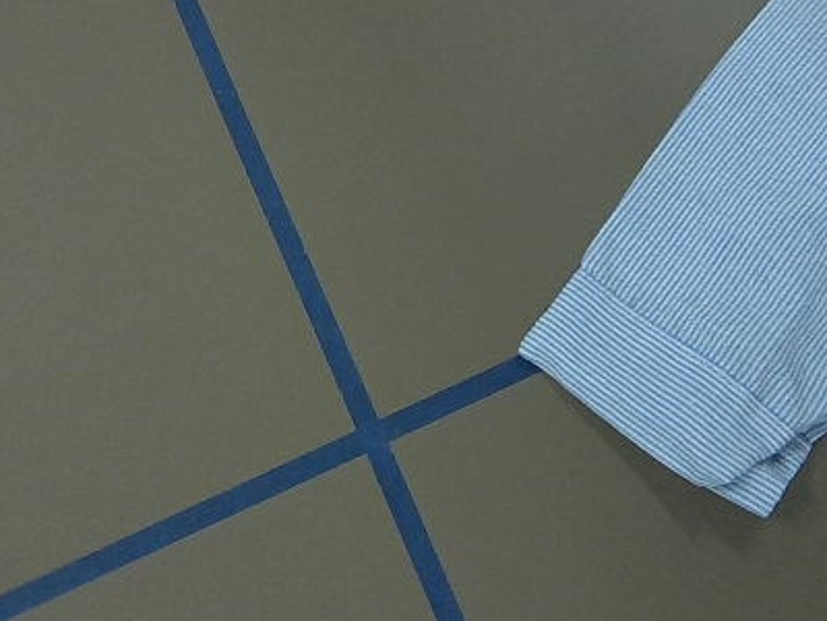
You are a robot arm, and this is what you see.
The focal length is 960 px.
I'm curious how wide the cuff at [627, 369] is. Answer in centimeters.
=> 4.3
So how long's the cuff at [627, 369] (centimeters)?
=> 11.3
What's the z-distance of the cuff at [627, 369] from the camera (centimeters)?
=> 38.6
